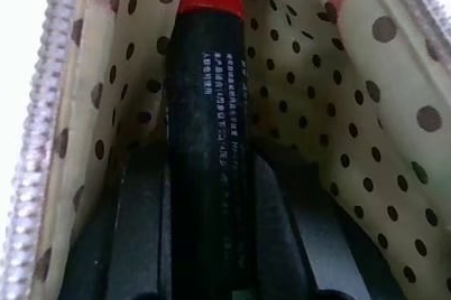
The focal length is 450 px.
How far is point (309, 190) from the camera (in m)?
0.07
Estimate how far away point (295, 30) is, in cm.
10.8
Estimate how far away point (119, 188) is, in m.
0.07
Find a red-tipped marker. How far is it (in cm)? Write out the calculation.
Pixel: (209, 127)
Endpoints: (169, 147), (250, 146)
Apparent span = √((250 − 169)² + (147 − 146)²) = 81 px
Actual span ≈ 1.5 cm
Distance = focal length × actual span / apparent span = 450 × 1.5 / 81 = 8.3 cm
